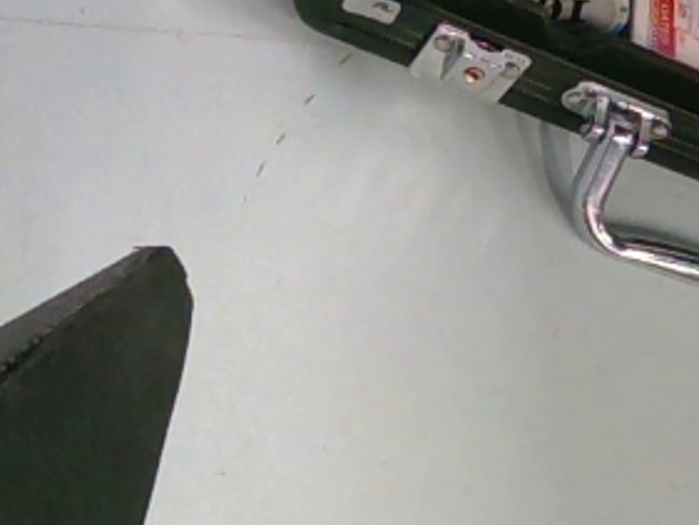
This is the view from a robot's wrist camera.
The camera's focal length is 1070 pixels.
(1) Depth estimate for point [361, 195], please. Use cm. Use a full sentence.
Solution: Point [361, 195] lies at roughly 29.7 centimeters from the camera.
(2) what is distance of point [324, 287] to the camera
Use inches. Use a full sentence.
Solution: The camera is separated from point [324, 287] by 11.2 inches.
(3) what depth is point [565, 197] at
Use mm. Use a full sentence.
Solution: Point [565, 197] lies at roughly 321 millimeters from the camera.
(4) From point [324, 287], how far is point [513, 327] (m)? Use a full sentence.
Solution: The 3D distance between point [324, 287] and point [513, 327] comes to 0.055 meters.
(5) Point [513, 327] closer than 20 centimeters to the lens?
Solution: No
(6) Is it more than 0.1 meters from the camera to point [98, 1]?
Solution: Yes
